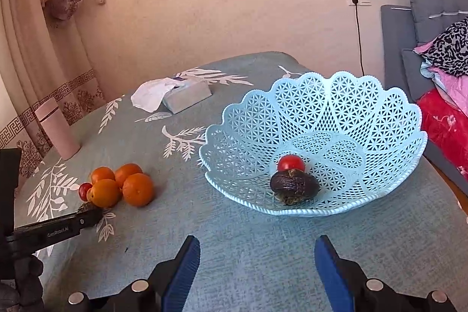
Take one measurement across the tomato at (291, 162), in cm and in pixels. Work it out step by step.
Physical size ≈ 2.5 cm
Edge pixels: (277, 162), (304, 163)
Size in pixels = √((304 - 277)² + (163 - 162)²) = 27 px
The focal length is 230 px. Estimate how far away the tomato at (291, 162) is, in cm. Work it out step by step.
Distance from the camera = focal length × physical size / size in pixels = 230 × 2.5 / 27 = 21.3 cm
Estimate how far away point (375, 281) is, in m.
0.073
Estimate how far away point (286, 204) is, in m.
0.196
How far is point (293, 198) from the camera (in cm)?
18.8
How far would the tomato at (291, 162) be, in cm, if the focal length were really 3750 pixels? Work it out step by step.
Distance from the camera = focal length × physical size / size in pixels = 3750 × 2.5 / 27 = 347.2 cm
